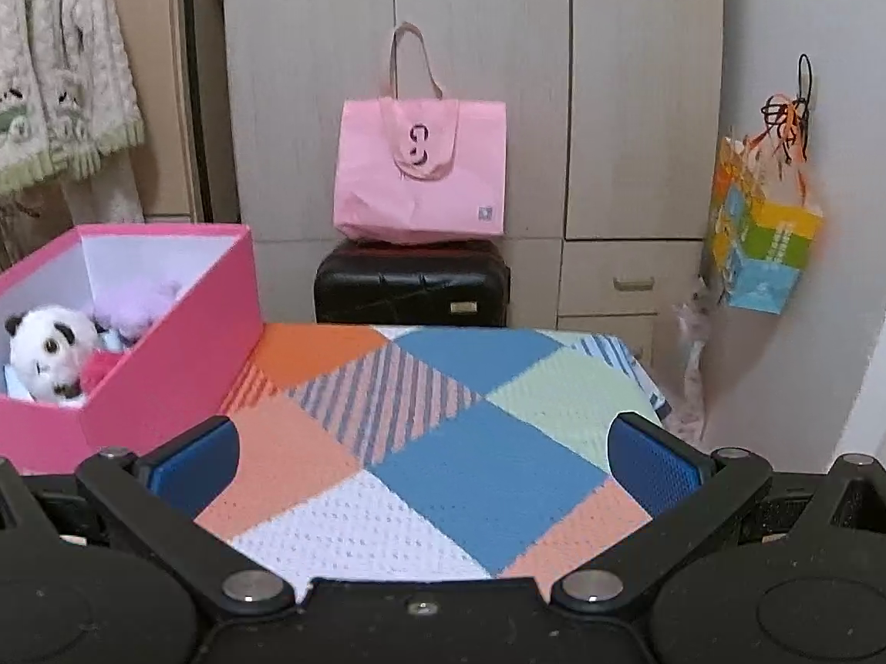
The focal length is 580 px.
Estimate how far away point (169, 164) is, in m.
1.289
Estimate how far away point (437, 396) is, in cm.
45.7
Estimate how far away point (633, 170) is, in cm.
116.3
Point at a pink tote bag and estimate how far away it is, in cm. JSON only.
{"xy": [419, 172], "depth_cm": 105.0}
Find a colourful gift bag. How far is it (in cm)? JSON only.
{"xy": [762, 234], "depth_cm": 76.7}
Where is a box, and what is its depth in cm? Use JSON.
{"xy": [160, 364], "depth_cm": 33.8}
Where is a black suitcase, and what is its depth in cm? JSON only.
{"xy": [411, 284], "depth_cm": 102.6}
